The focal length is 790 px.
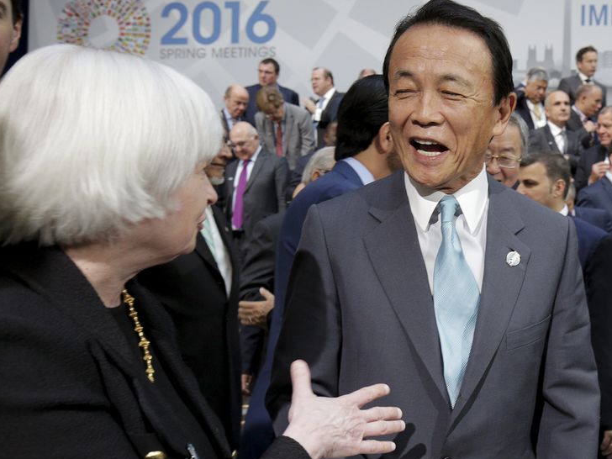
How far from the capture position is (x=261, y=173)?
8.34 meters

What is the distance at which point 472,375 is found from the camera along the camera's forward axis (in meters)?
1.61

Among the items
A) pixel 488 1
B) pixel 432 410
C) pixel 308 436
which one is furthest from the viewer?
pixel 488 1

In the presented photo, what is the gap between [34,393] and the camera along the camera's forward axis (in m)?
1.12

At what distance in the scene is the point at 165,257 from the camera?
57.4 inches

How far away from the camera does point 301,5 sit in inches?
483

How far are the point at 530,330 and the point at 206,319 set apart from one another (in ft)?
4.23

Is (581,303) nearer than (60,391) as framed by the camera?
No

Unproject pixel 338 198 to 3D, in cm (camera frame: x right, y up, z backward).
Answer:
(7, 7, -182)

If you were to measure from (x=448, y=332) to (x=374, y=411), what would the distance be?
0.31m

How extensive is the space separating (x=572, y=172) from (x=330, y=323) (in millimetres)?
7830

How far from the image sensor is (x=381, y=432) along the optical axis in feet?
4.65

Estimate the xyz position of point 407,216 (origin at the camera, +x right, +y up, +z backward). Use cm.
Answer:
(22, 3, -175)

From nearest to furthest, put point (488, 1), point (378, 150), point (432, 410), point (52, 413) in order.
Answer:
point (52, 413)
point (432, 410)
point (378, 150)
point (488, 1)

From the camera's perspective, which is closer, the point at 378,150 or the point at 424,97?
the point at 424,97

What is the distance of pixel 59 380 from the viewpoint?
1160 mm

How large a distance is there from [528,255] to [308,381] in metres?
0.58

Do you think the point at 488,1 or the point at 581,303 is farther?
the point at 488,1

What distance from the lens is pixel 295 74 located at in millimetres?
12375

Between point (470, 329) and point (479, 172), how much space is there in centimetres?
36

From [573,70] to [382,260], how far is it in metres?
10.7

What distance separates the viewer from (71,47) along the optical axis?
1357mm

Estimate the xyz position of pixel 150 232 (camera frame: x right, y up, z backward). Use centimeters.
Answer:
(-27, -1, -138)
